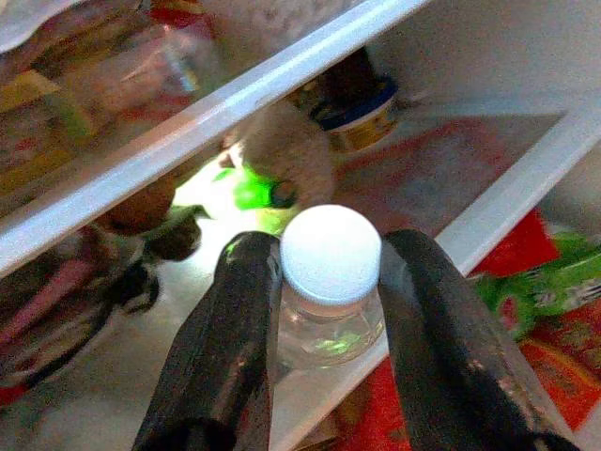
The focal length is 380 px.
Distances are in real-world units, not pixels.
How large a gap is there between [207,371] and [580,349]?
0.375 metres

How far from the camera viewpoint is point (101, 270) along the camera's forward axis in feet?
1.144

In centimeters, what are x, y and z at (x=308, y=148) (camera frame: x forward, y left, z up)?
(39.5, -0.4, 7.8)

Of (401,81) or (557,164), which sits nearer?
(557,164)

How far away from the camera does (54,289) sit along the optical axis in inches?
12.89

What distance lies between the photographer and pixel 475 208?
258 millimetres

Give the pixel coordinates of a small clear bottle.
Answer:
(331,258)

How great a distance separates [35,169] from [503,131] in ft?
1.087

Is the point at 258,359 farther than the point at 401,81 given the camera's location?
No

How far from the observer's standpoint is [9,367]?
1.046 ft

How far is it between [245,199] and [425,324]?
0.374 metres

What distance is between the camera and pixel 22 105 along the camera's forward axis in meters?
0.112

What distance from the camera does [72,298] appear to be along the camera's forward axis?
0.340m

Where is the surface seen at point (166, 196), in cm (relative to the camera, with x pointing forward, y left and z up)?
(37.7, 13.6, 2.8)

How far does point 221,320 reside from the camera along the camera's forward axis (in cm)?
6.4

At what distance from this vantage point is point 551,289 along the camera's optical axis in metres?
0.309

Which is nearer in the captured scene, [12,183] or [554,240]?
[12,183]

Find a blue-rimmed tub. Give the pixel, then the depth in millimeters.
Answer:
[362,123], 439 millimeters

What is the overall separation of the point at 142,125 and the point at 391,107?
37.2cm
